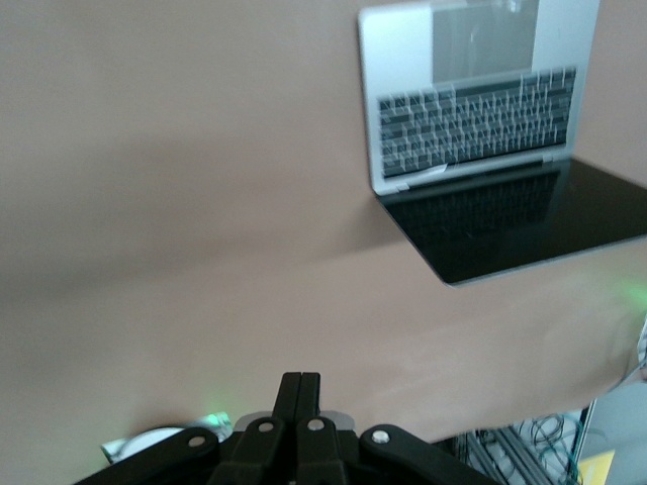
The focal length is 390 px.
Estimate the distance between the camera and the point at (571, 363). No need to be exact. 31 inches.
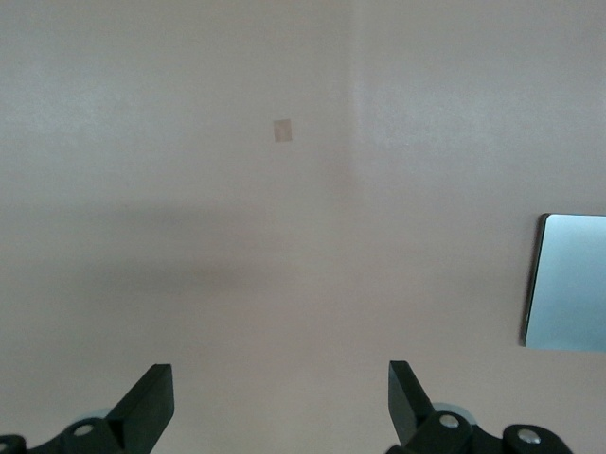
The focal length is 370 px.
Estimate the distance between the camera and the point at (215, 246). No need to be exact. 21 inches.
